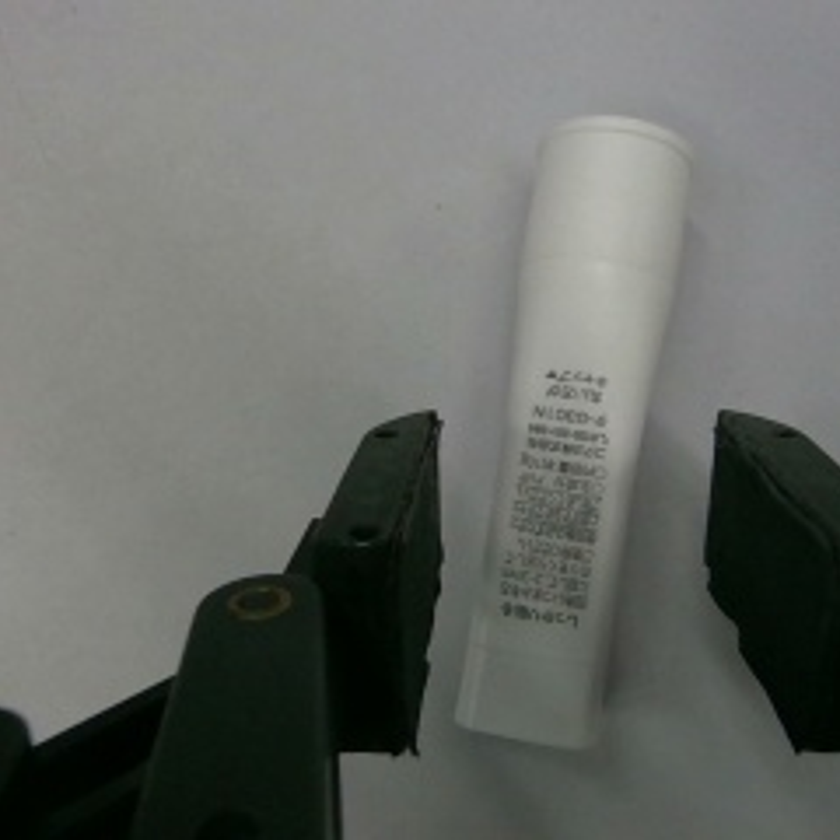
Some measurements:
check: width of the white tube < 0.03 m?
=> Yes.
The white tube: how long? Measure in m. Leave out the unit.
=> 0.090
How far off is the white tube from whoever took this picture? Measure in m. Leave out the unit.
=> 0.108
